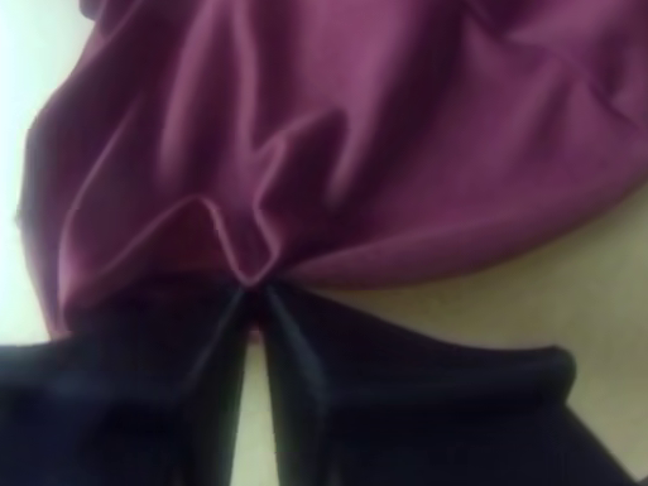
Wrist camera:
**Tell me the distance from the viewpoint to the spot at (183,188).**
The depth is 11.9 centimeters.

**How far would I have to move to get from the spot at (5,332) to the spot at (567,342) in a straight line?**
My estimate is 24.7 centimeters.

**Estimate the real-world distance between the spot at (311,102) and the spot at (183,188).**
Approximately 4.4 centimeters.

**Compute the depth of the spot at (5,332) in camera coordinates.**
I'd estimate 18.4 centimeters.

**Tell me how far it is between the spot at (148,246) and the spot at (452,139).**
It comes to 8.8 centimeters.

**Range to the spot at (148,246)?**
11.9 centimeters or so.

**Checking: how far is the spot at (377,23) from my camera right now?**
Estimated at 9.9 centimeters.

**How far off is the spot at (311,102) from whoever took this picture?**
Its depth is about 10.8 centimeters.

